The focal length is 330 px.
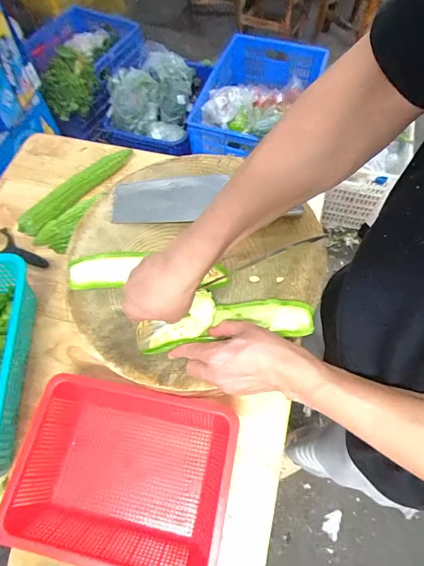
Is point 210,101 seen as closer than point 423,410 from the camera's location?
No

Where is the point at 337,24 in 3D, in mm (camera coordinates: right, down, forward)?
(850, -1746, 2216)

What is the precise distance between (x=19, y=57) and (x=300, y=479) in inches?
71.59

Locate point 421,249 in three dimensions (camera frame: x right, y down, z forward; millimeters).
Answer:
(176, -28, 276)

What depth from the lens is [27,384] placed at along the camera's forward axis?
59.6 centimetres

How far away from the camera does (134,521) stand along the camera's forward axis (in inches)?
19.78

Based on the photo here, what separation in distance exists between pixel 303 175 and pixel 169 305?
7.12 inches

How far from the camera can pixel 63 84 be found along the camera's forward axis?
56.94 inches

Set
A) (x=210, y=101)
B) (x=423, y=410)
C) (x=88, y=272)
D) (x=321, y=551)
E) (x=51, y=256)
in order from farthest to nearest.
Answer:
(x=210, y=101) → (x=321, y=551) → (x=51, y=256) → (x=88, y=272) → (x=423, y=410)

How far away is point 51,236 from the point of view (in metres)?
0.714

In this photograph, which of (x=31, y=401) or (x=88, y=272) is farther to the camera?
(x=31, y=401)

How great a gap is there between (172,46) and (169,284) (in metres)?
2.388

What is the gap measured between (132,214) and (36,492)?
0.461 meters

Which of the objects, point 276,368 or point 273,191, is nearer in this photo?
point 273,191

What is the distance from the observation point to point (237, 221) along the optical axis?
0.306m

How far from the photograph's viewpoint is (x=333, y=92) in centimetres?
24.8

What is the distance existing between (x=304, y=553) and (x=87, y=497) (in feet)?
3.140

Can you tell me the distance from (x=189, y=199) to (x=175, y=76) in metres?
1.453

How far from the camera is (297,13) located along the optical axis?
76.90 inches

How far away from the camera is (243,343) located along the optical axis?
1.255 feet

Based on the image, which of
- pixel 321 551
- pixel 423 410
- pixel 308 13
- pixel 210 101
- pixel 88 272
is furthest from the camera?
pixel 308 13

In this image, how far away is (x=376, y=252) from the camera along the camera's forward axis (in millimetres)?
312

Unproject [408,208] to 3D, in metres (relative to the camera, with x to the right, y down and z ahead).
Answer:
(0.160, -0.061, 0.267)
